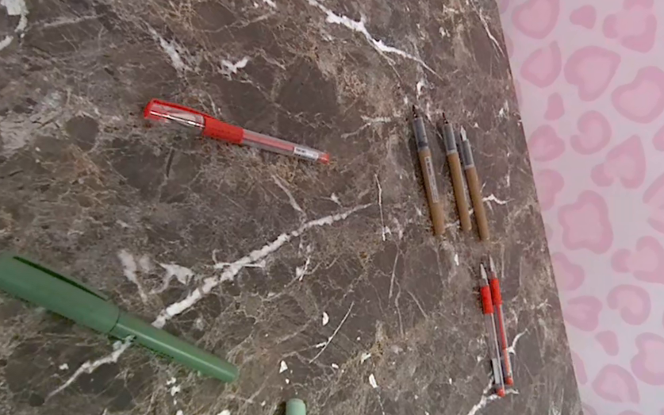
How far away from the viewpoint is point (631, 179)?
758 millimetres

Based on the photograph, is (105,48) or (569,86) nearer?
(105,48)

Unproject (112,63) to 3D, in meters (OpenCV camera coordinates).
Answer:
(-0.119, -0.072, 0.302)

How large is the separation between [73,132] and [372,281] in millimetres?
246

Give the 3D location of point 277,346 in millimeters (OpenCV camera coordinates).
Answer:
(-36, 86, 345)

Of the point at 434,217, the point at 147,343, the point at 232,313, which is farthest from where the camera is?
the point at 434,217

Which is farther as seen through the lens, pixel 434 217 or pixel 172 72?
pixel 434 217

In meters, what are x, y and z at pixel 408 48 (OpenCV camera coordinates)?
(0.081, -0.153, 0.563)

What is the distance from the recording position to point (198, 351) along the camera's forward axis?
0.292 meters

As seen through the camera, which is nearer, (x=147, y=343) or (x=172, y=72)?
(x=147, y=343)

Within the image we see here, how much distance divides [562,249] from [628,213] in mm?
108

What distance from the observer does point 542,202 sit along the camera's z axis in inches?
32.98

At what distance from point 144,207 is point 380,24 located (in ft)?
1.061

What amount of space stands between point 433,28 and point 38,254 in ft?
1.615

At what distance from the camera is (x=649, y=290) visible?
2.473 feet

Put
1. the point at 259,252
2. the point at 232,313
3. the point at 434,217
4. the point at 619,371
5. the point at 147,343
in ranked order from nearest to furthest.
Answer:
the point at 147,343
the point at 232,313
the point at 259,252
the point at 434,217
the point at 619,371

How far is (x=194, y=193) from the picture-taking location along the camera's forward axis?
0.323 meters

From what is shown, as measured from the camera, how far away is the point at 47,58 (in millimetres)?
276

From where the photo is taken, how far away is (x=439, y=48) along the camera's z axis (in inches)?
24.54

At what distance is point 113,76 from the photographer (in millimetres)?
301

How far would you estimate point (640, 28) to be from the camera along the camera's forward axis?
73.7 cm

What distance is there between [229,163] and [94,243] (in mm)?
103

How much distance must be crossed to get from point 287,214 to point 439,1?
391 mm
